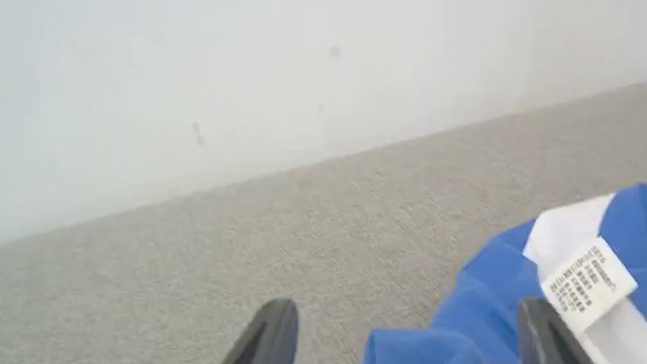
**Question:** Please verify whether the lens is less than 80 centimetres from the spot at (579,113). Write 1 for yes and 0 for no.
**Answer:** 1

**Question:** Please verify whether the lens is less than 3.8 centimetres from the spot at (539,327). Write 1 for yes and 0 for no.
**Answer:** 0

**Question:** Please verify whether the lens is less than 120 centimetres from the spot at (295,117). Write 1 for yes and 0 for no.
**Answer:** 1

